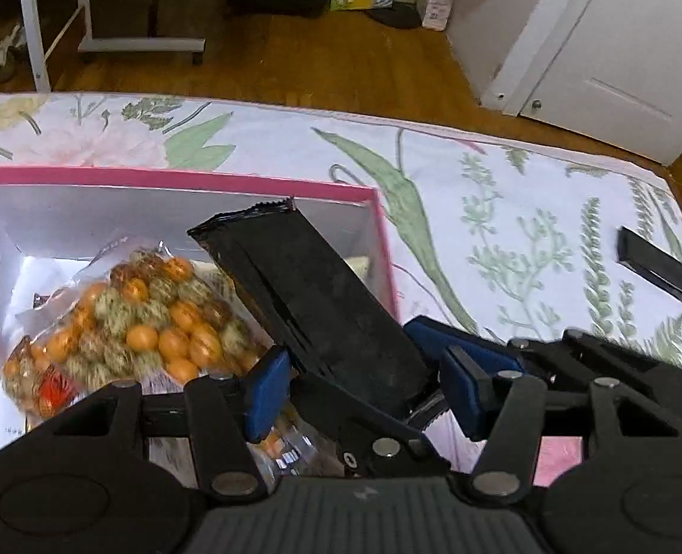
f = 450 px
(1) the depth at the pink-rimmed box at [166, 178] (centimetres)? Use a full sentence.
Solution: Seen from the camera, the pink-rimmed box at [166, 178] lies at a depth of 25.3 centimetres.
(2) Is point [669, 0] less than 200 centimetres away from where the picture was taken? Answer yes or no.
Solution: yes
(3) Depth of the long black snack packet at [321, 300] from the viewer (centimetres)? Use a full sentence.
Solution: Measured from the camera, the long black snack packet at [321, 300] is 16.9 centimetres away.
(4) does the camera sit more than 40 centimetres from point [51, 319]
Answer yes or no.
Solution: no
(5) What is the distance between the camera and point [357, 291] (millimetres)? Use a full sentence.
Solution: Point [357, 291] appears at a camera distance of 175 millimetres.
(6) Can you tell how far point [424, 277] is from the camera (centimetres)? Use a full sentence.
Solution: Point [424, 277] is at a depth of 37.9 centimetres.
